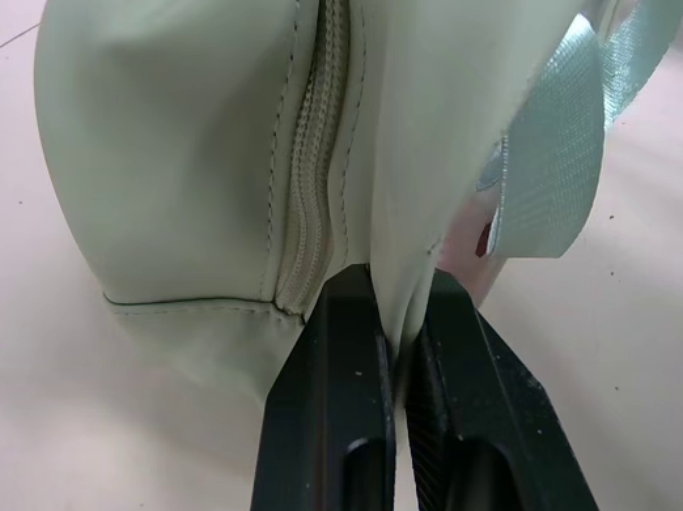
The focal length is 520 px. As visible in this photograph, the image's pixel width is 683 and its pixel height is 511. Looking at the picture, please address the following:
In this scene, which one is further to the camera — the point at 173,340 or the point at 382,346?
the point at 173,340

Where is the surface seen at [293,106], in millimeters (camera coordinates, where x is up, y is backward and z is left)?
(26, -91, 8)

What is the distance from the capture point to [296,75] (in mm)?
87

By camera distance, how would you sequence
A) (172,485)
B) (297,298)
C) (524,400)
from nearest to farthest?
(524,400), (297,298), (172,485)

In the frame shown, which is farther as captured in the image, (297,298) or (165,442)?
(165,442)

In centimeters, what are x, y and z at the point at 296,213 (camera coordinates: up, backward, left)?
(0.9, -10.4, 0.9)

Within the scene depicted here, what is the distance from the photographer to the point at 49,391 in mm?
173

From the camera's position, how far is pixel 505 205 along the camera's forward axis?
0.312 feet

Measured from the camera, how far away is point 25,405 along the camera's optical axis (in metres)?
0.170

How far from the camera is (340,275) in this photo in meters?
0.081

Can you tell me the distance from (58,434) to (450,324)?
15.2cm

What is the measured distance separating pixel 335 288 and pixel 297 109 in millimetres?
35

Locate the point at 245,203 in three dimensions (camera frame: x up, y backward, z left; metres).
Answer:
(0.010, -0.103, 0.019)

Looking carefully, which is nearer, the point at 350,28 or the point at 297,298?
the point at 350,28

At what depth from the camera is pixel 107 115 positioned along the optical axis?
9.4 centimetres

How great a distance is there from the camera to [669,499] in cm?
18.0

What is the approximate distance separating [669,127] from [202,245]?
293 mm

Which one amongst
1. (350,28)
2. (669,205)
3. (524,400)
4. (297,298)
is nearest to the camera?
(524,400)

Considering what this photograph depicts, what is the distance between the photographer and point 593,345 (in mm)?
209

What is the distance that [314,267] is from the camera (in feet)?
0.362

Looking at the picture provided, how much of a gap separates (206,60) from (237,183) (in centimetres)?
2.4

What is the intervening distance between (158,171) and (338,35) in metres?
0.042

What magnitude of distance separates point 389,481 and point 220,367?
8.9 cm
